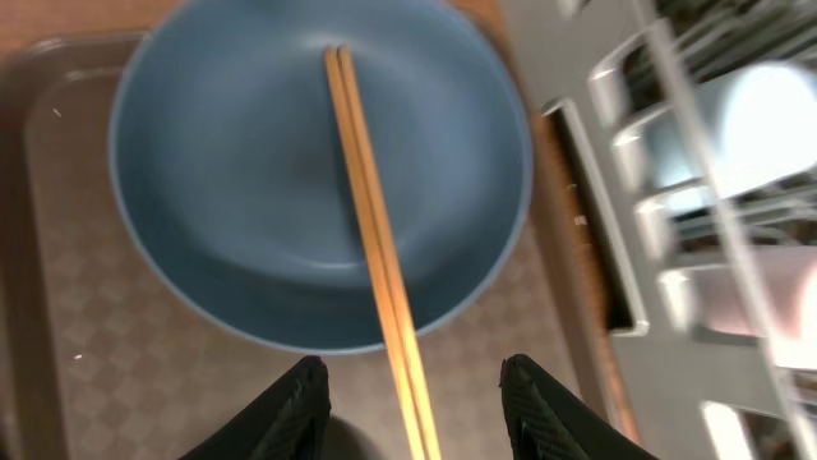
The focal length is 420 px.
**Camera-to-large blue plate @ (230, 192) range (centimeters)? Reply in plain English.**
Around 23.1 cm.

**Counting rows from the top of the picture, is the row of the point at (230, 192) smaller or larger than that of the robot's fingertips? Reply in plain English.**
The row number is smaller for the point at (230, 192).

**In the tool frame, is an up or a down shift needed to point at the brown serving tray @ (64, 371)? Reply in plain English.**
It's down in the gripper's frame.

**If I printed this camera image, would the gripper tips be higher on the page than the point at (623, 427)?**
Yep.

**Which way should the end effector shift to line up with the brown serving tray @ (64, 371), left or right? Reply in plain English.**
I'd say left.

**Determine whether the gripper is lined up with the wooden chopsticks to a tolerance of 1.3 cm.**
nope

